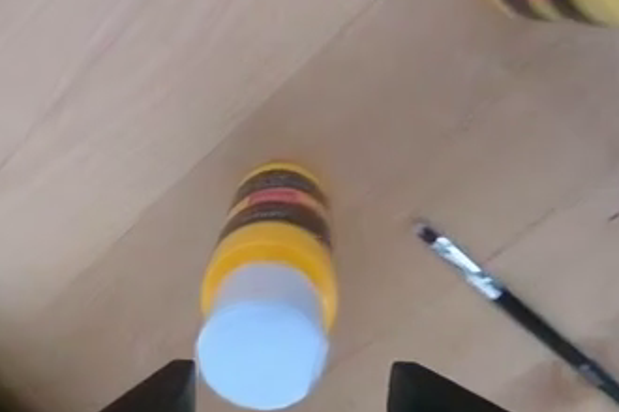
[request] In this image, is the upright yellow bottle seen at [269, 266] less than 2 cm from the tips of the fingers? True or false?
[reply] False.
